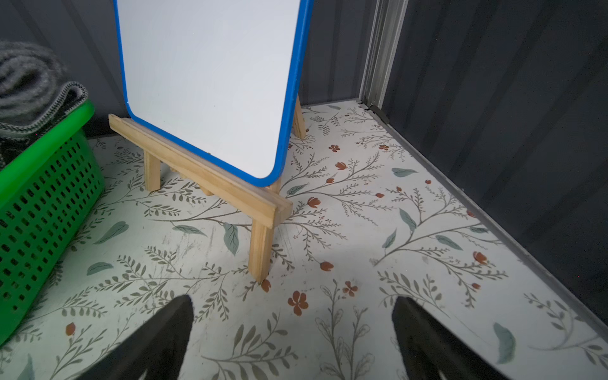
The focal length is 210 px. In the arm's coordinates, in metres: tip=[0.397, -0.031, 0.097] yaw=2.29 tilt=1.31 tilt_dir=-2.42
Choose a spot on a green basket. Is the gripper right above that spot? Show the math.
Green basket: pixel (51, 181)
Going straight down, the gripper lands at: (299, 361)
Gap right in the picture ≈ -0.220 m
Gap up in the picture ≈ 0.107 m
Picture right, in the arm's axes = (cos(yaw), sin(yaw)) = (cos(2.29), sin(2.29)) = (-0.659, 0.752)
Picture up, in the arm's axes = (-sin(yaw), cos(yaw)) = (-0.752, -0.659)
Move = gap right · picture right + gap up · picture up = -0.220 · (-0.659, 0.752) + 0.107 · (-0.752, -0.659) = (0.065, -0.236) m
Target = tip + move = (0.397, -0.031) + (0.065, -0.236) = (0.462, -0.267) m
Length of the move = √(0.065² + (-0.236)²) = 0.245 m
Lined up (within 0.02 m)? 0.245 ≥ 0.02, so no
